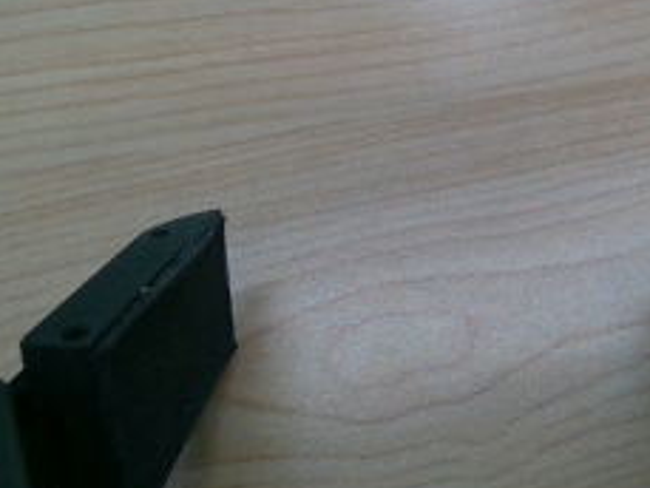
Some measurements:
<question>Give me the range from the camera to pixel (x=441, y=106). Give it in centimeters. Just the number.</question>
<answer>12.2</answer>
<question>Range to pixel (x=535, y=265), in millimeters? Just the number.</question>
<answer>104</answer>
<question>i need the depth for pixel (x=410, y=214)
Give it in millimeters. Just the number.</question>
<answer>112</answer>
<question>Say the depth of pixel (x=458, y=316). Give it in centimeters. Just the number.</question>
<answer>10.2</answer>
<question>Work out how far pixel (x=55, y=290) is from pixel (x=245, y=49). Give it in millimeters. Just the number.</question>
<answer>61</answer>
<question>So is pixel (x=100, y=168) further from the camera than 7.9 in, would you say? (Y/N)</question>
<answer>N.</answer>
